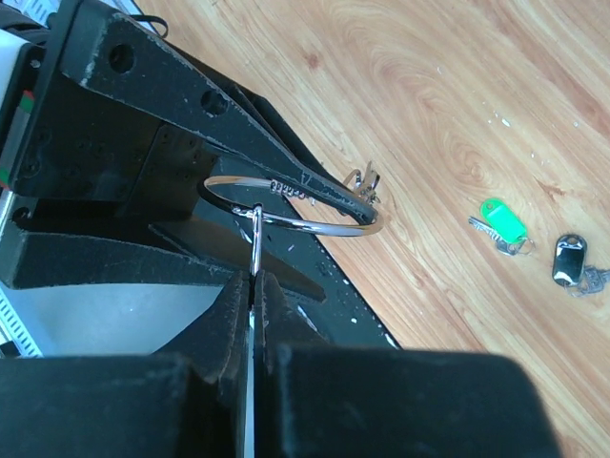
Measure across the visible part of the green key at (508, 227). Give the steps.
Actual span ~ 4.8 cm
Edges: (485, 202), (522, 241)
Span in pixels = sqrt((522 - 485)**2 + (241 - 202)**2) = 54 px
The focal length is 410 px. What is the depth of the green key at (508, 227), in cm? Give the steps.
Distance = focal length * actual span / span in pixels = 410 * 4.8 / 54 = 36.4 cm
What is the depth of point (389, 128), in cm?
41.7
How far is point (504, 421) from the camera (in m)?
0.03
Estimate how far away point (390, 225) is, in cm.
42.8
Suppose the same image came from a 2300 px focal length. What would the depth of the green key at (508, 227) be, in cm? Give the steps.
Distance = focal length * actual span / span in pixels = 2300 * 4.8 / 54 = 204.4 cm
